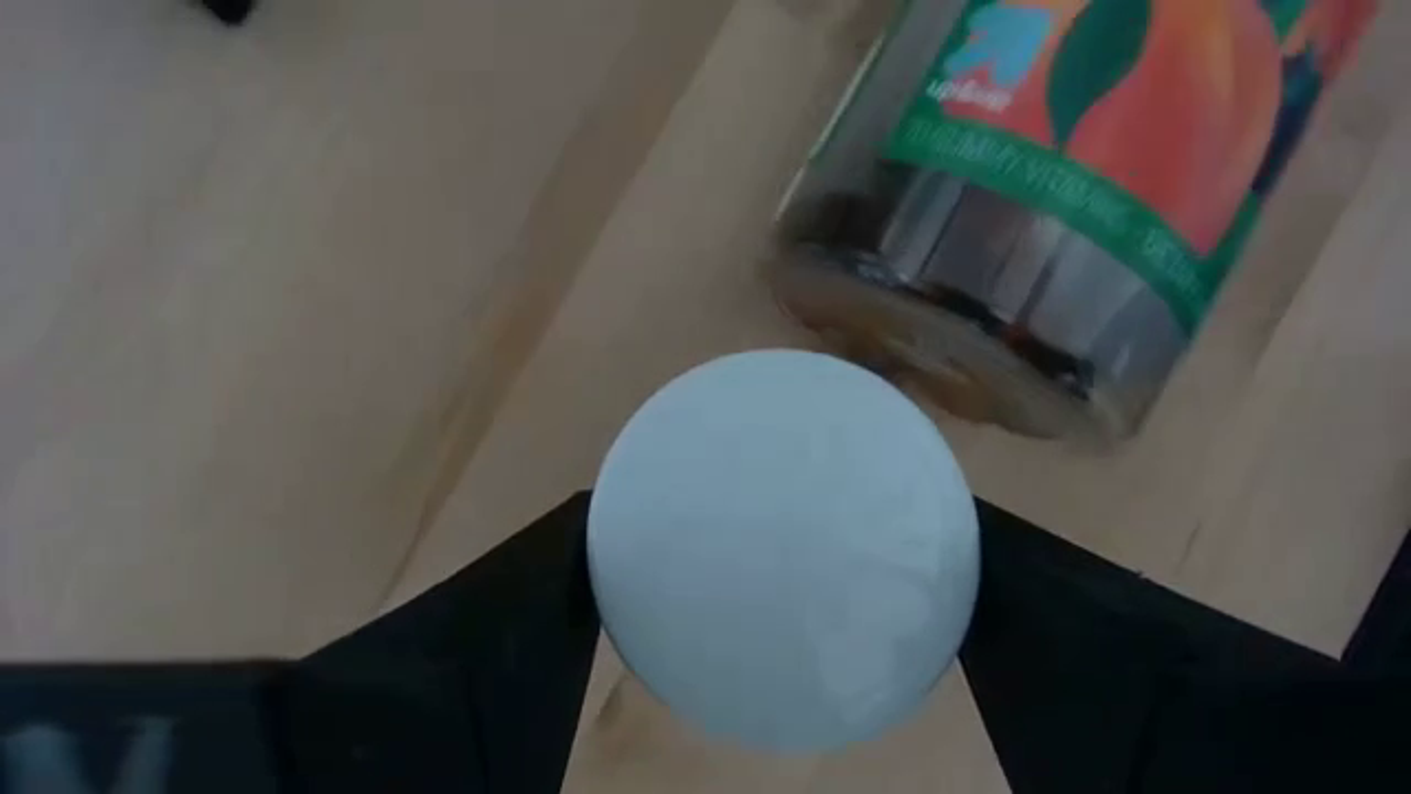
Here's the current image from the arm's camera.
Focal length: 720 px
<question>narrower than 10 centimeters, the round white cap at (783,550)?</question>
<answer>Yes.</answer>
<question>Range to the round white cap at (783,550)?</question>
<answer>~85 millimeters.</answer>
